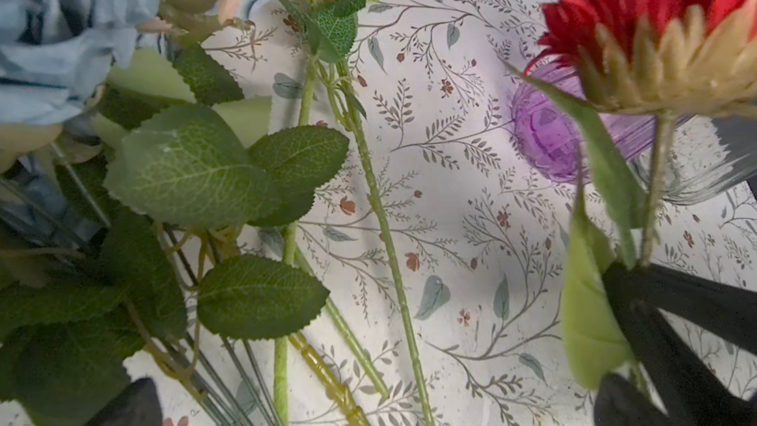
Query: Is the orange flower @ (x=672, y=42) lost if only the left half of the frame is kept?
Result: yes
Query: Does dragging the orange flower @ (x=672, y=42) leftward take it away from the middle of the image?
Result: no
